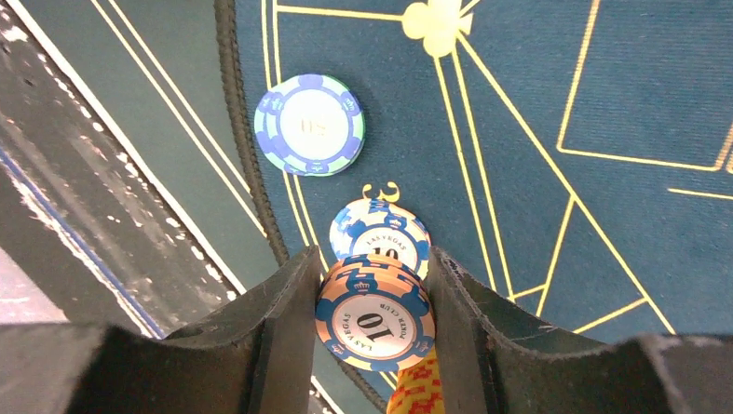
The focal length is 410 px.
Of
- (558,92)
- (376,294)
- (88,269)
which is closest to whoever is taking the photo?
(376,294)

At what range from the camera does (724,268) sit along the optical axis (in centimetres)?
16.2

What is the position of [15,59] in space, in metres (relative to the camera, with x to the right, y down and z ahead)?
(-0.168, -0.071, 0.197)

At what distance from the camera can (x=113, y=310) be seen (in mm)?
244

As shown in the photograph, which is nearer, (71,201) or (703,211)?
(703,211)

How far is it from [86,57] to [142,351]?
0.678 ft

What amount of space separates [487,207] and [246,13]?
12.8cm

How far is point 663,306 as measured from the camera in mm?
174

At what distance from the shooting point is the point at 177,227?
0.710ft

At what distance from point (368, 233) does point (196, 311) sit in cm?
12.6

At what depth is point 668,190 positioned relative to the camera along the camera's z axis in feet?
0.51

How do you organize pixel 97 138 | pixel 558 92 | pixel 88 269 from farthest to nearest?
pixel 88 269, pixel 97 138, pixel 558 92

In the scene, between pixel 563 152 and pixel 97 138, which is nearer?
pixel 563 152

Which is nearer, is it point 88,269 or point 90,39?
point 90,39

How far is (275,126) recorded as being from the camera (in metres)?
0.17

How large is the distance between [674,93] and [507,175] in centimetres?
6.5

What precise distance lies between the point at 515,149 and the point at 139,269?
8.26 inches

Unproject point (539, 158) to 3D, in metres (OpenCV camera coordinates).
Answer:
(0.070, -0.020, 0.161)

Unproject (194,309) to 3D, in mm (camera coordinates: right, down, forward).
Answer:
(-99, 59, 236)

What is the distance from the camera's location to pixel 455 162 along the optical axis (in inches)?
6.64

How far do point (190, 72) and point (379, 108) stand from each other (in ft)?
0.28

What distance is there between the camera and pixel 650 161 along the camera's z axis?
0.15 metres

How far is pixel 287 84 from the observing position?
157 millimetres
